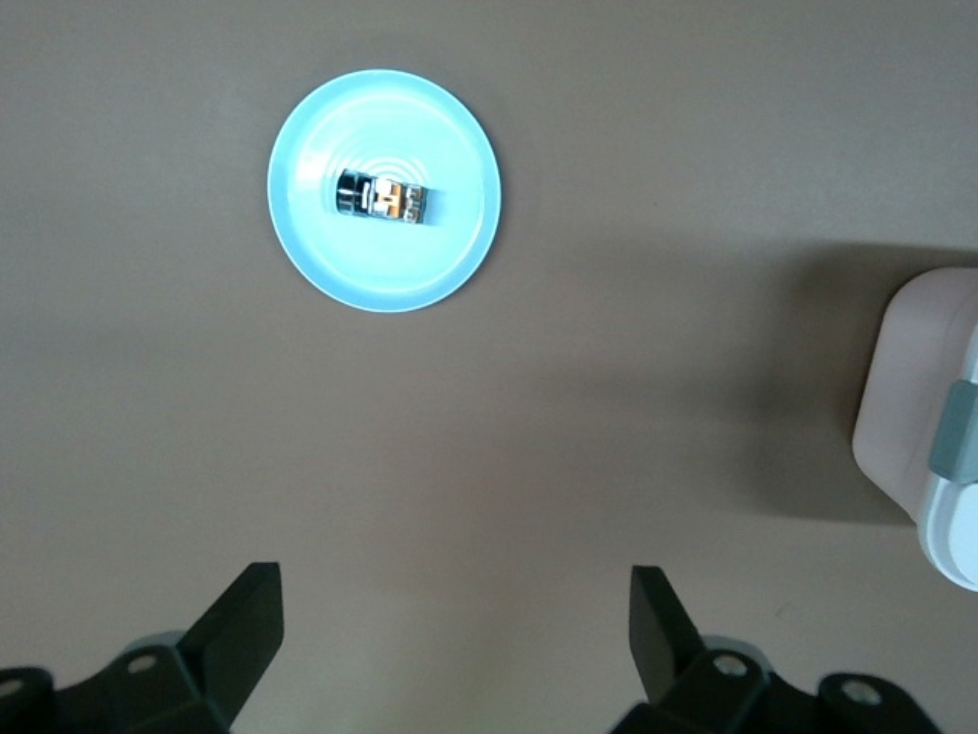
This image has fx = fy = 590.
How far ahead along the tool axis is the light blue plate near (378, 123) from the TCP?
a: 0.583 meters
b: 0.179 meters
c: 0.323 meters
c
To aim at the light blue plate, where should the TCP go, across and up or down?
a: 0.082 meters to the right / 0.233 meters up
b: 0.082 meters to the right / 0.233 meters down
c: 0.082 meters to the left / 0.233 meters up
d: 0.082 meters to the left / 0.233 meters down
c
